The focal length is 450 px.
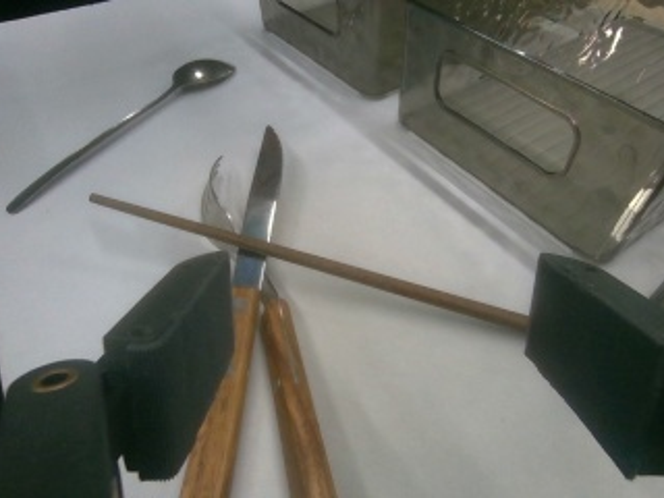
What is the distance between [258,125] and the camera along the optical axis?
0.29m

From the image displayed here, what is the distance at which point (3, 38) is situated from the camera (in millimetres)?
377

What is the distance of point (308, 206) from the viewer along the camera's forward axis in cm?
24.2

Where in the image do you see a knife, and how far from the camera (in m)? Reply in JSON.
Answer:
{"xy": [258, 208], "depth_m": 0.222}

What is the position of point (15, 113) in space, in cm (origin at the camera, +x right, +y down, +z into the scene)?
(-21.4, -9.2, 30.7)

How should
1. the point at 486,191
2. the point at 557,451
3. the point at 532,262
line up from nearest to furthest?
the point at 557,451
the point at 532,262
the point at 486,191

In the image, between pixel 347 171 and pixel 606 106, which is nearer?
pixel 606 106

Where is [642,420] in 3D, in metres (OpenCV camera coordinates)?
(0.047, 0.026, 0.067)

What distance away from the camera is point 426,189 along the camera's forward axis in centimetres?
24.8

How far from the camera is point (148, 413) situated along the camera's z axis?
0.07 meters

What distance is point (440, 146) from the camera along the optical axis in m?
0.26

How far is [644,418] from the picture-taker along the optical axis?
6.7 cm

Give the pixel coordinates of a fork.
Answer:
(214, 216)

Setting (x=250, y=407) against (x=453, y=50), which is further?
(x=453, y=50)

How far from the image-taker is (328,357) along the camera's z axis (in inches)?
7.29

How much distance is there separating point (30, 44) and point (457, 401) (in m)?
0.42

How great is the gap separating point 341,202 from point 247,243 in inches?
2.44

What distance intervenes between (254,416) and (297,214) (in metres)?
0.11

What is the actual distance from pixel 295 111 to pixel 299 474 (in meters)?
0.23
